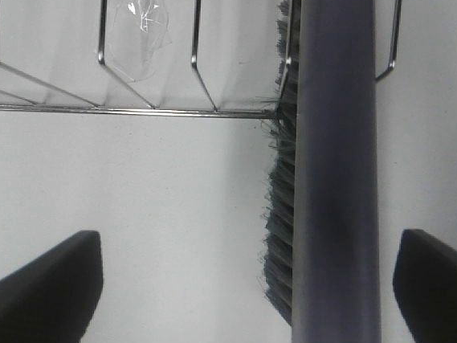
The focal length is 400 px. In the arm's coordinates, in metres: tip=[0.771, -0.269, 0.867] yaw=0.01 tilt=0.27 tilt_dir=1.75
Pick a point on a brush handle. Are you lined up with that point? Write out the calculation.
Brush handle: at (335, 304)
Going straight down, the gripper lands at: (254, 180)
Gap right in the image ~ 0.031 m
Gap up in the image ~ -0.024 m
Image right, in the arm's axes = (cos(yaw), sin(yaw)) = (cos(0.01), sin(0.01)) = (1.000, 0.010)
Image up, in the arm's axes = (-sin(yaw), cos(yaw)) = (-0.010, 1.000)
Move = gap right * image right + gap up * image up = 0.031 * (1.000, 0.010) + (-0.024) * (-0.010, 1.000) = (0.031, -0.024) m
New position = tip + move = (0.771, -0.269) + (0.031, -0.024) = (0.802, -0.293) m
Distance to move = sqrt(0.031**2 + (-0.024)**2) = 0.039 m
Lined up (within 0.02 m)? 0.039 >= 0.02, so no
